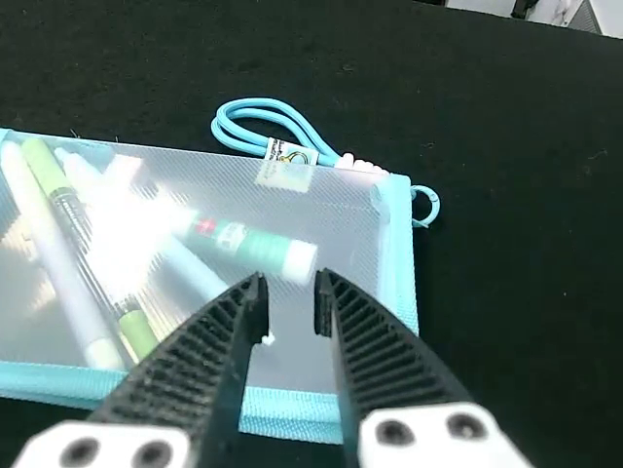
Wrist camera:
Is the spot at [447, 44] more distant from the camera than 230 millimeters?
Yep

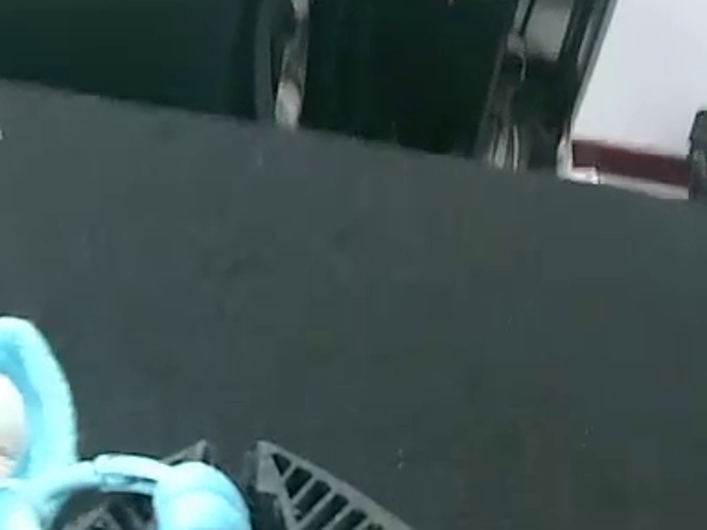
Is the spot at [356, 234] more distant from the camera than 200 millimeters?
Yep

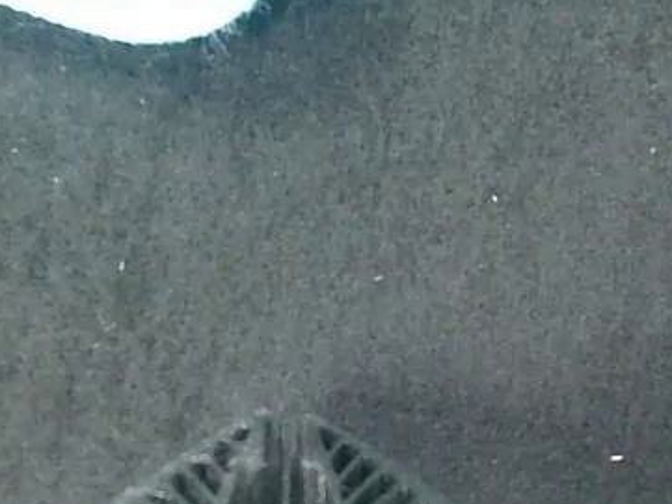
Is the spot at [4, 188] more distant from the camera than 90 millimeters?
Yep

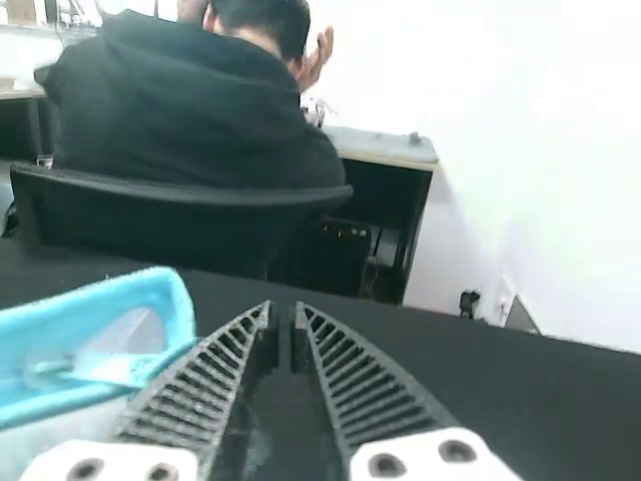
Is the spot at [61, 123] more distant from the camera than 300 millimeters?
Yep

